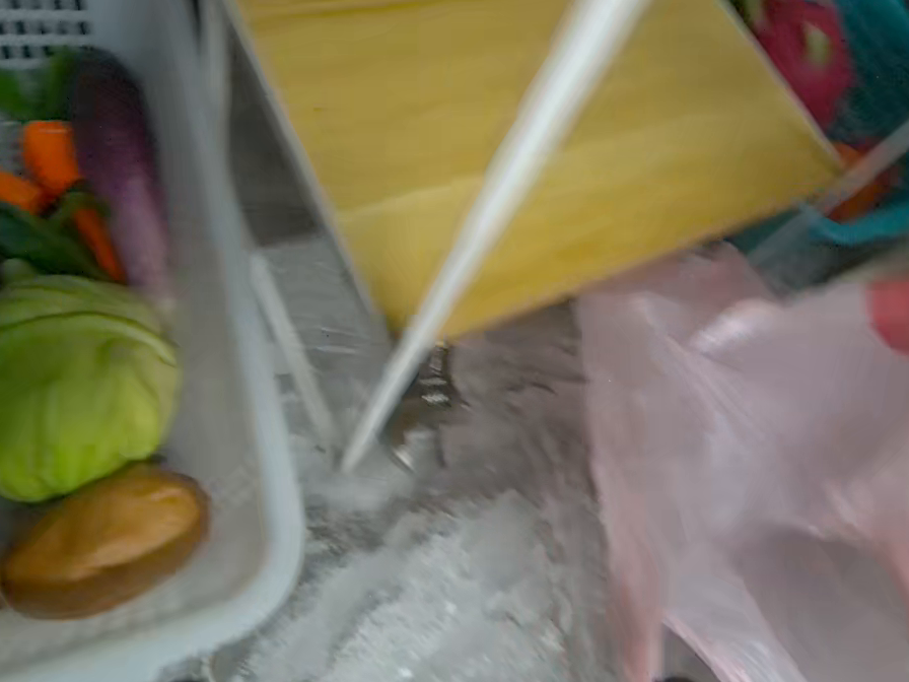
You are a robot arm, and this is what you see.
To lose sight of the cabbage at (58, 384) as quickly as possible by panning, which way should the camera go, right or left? Right.
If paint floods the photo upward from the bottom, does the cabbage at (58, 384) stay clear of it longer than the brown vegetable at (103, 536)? Yes.
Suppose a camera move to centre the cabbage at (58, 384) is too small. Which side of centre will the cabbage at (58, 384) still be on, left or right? Left.
